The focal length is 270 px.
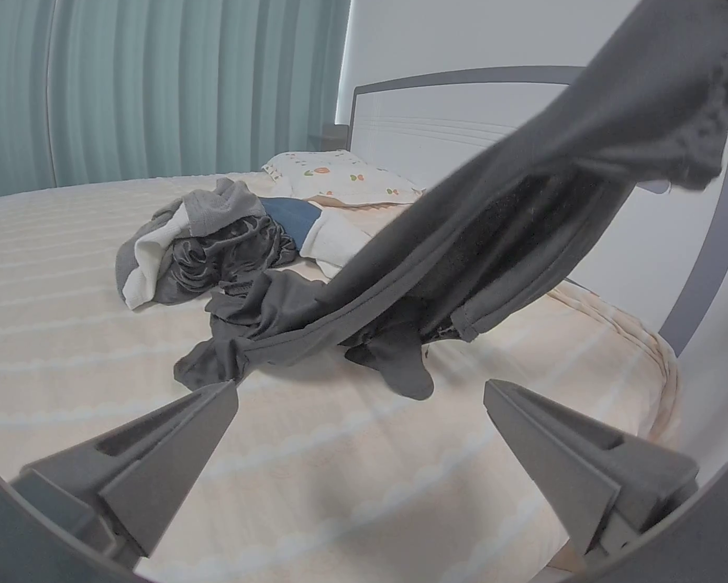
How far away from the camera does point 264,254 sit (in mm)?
422

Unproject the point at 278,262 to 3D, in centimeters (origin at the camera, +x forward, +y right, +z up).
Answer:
(44.9, -14.6, 4.7)

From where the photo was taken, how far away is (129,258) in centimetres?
30.8

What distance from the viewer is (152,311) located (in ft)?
1.03

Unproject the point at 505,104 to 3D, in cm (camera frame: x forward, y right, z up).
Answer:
(51.3, 34.5, 43.6)

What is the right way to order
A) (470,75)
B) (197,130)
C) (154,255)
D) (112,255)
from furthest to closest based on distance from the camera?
(197,130)
(470,75)
(112,255)
(154,255)

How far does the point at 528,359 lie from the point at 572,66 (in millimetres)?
573

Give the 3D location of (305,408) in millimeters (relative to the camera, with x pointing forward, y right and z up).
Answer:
(252, -55, -113)

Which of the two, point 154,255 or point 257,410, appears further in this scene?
point 154,255

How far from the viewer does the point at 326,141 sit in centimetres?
136.8

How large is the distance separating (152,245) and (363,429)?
341 mm

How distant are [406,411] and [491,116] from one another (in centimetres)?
68.4

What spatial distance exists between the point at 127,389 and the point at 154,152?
1528 millimetres

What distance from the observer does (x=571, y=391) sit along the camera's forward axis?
284 mm

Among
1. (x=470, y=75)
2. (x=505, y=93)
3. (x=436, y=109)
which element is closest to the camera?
(x=505, y=93)

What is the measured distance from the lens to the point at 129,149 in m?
1.04

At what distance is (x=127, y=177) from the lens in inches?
43.95

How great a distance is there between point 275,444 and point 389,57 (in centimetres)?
129.1

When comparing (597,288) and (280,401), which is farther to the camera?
(597,288)

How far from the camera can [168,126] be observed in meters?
1.08

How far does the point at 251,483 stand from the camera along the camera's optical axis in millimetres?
183

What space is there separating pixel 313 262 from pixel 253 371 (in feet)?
0.84

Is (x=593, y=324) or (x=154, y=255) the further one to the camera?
(x=593, y=324)
